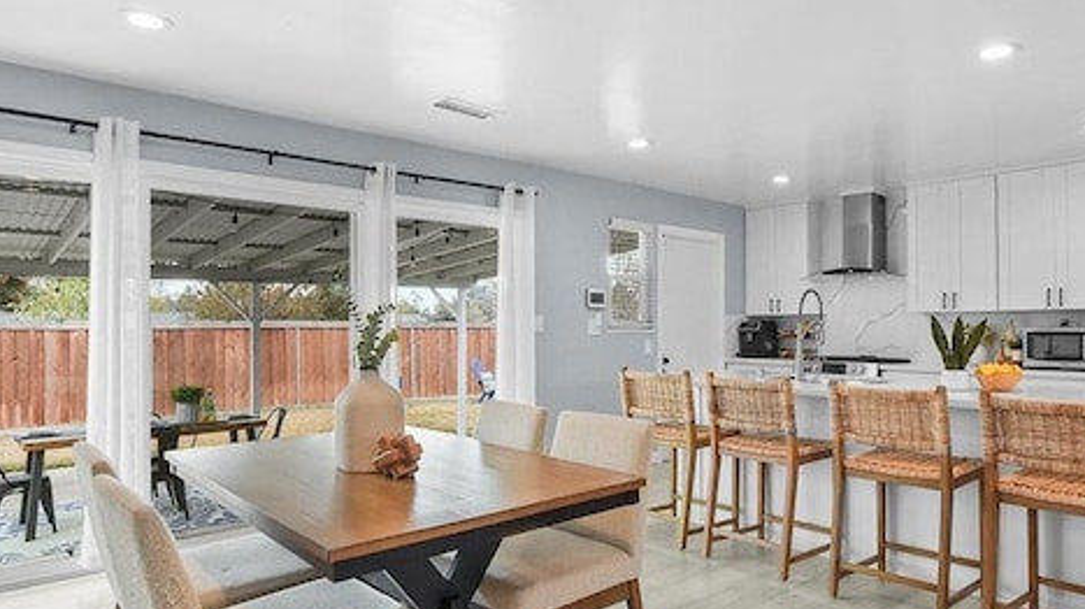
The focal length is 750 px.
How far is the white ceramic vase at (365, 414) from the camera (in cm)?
228.5
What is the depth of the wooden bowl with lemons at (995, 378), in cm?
327.1
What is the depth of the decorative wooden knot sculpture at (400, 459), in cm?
218.9
